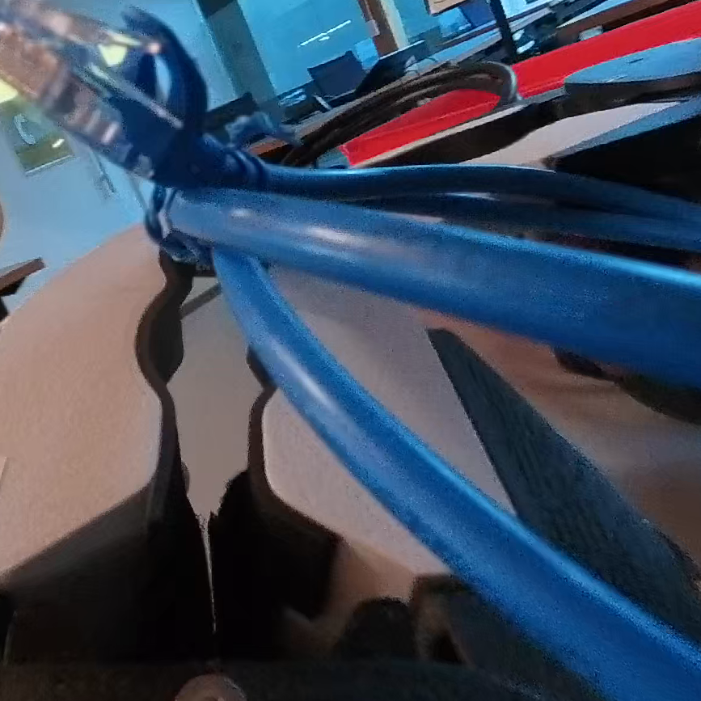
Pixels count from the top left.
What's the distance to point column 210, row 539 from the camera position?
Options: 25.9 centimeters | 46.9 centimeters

25.9 centimeters

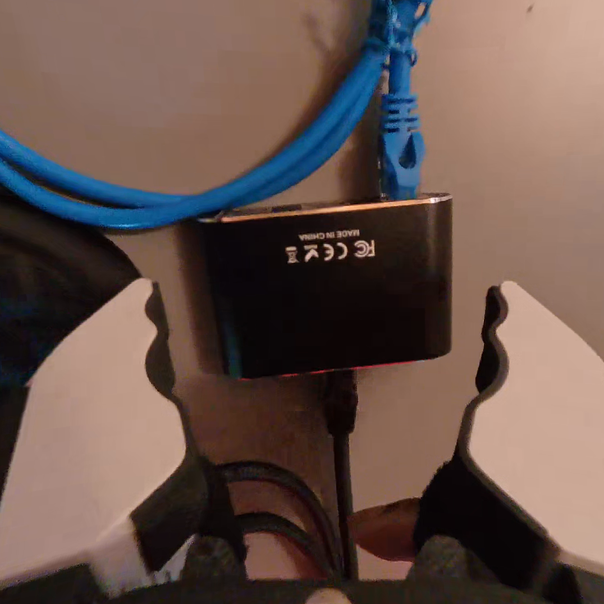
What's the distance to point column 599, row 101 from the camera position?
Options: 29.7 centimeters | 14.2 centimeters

14.2 centimeters

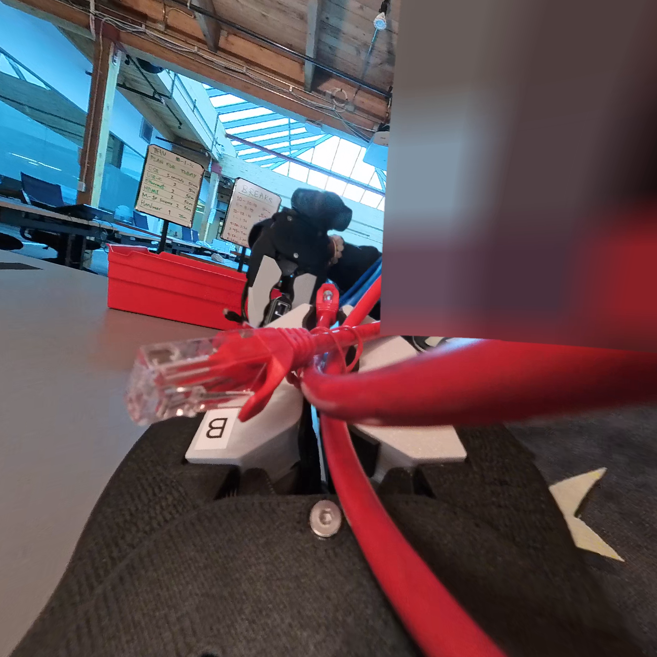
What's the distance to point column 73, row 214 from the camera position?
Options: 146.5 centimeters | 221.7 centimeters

221.7 centimeters

